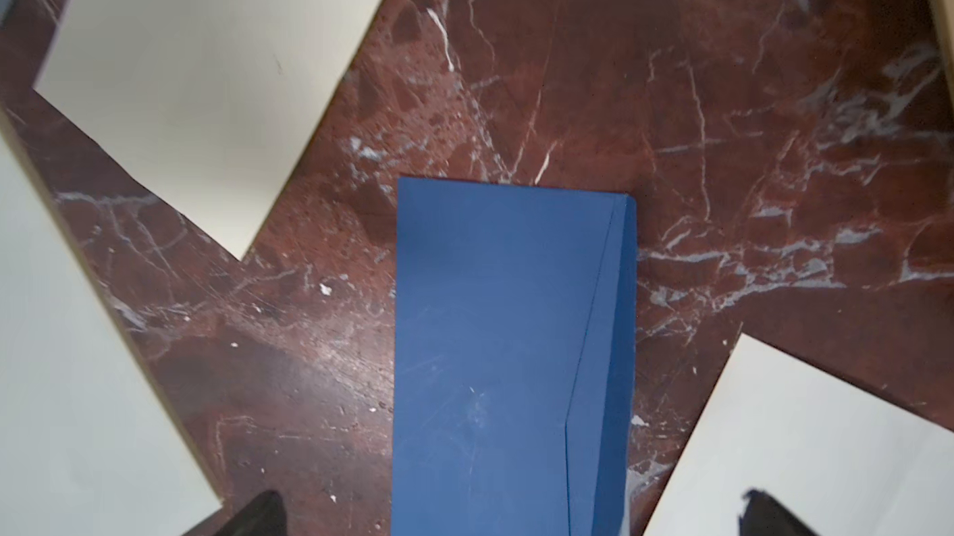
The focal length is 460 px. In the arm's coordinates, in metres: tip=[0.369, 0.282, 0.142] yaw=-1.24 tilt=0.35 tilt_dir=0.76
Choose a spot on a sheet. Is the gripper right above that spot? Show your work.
Sheet: pixel (41, 477)
Where the gripper would land: (554, 321)
Gap right in the picture ≈ -0.132 m
Gap up in the picture ≈ -0.012 m
Picture right, in the arm's axes = (cos(yaw), sin(yaw)) = (cos(-1.24), sin(-1.24)) = (0.325, -0.946)
Picture up, in the arm's axes = (-sin(yaw), cos(yaw)) = (0.946, 0.325)
Move = gap right × picture right + gap up × picture up = -0.132 × (0.325, -0.946) + (-0.012) × (0.946, 0.325) = (-0.054, 0.121) m
New position = tip + move = (0.369, 0.282) + (-0.054, 0.121) = (0.315, 0.403) m
Length of the move = √((-0.054)² + 0.121²) = 0.133 m
Lined up (within 0.02 m)? 0.133 ≥ 0.02, so no
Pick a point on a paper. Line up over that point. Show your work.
Paper: pixel (514, 280)
Where the gripper would land: (554, 321)
Gap right in the picture ≈ -0.020 m
Gap up in the picture ≈ 0.019 m
Picture right, in the arm's axes = (cos(yaw), sin(yaw)) = (cos(-1.24), sin(-1.24)) = (0.325, -0.946)
Picture up, in the arm's axes = (-sin(yaw), cos(yaw)) = (0.946, 0.325)
Move = gap right × picture right + gap up × picture up = -0.020 × (0.325, -0.946) + 0.019 × (0.946, 0.325) = (0.011, 0.025) m
New position = tip + move = (0.369, 0.282) + (0.011, 0.025) = (0.380, 0.307) m
Length of the move = √(0.011² + 0.025²) = 0.027 m
Lined up to begin with (within 0.02 m)? 0.027 ≥ 0.02, so no
